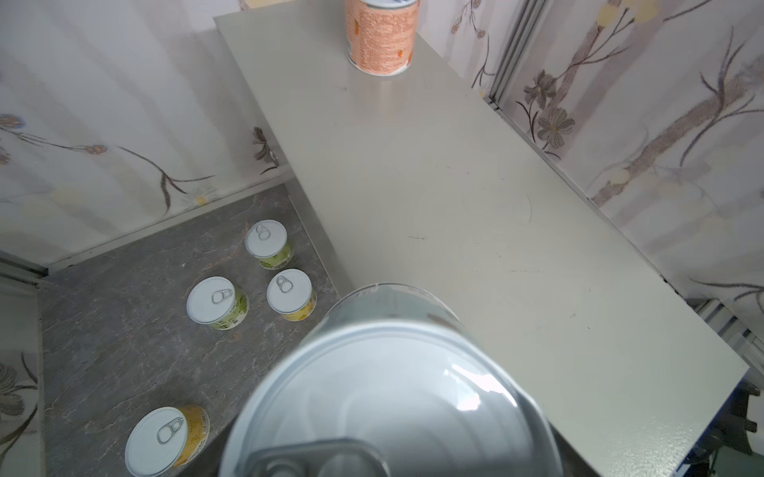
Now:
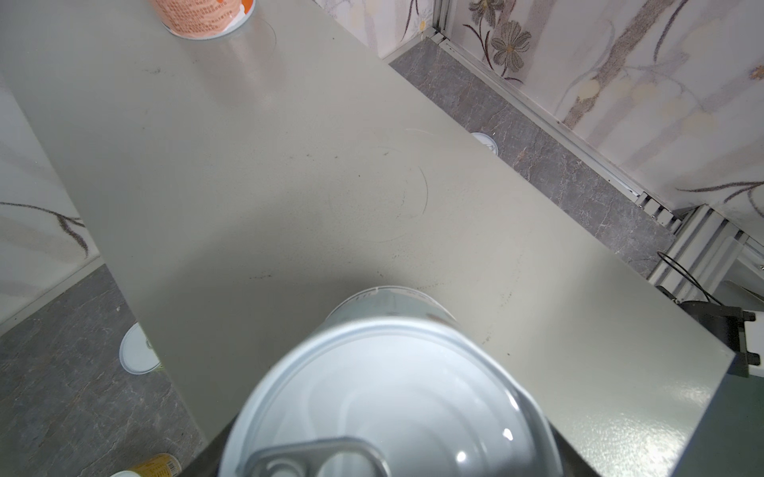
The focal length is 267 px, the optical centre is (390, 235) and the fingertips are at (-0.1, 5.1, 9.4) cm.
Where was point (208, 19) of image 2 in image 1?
[387, 64]
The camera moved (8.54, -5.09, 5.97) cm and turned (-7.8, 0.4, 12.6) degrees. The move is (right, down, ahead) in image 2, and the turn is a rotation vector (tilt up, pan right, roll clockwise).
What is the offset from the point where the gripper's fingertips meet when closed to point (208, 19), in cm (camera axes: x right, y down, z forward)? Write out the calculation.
In image 1: (387, 64)
Lens distortion: small
With the camera's turn undone = (387, 64) rotated by (7.8, -0.4, -12.6) degrees = (339, 13)
Shift in x = 339 - 208 = 131 px
Pixels from centre = 339 - 390 = -51 px
Depth = (focal length * move right - pixels from centre * move ahead) / shift = (267 * 8.54 - (-51) * 5.97) / 131 = (2280.18 - (-304.47)) / 131 = 2584.65 / 131 = 19.7 cm
Right of the camera ~ -13.5 cm
Down from the camera ~ -15.0 cm
Offset = (right, down, depth) - fingertips = (-13.5, -15.0, 19.7) - (-0.1, 5.1, 9.4) = (-13.4, -20.1, 10.3) cm
Is that point where the fingertips would close? no
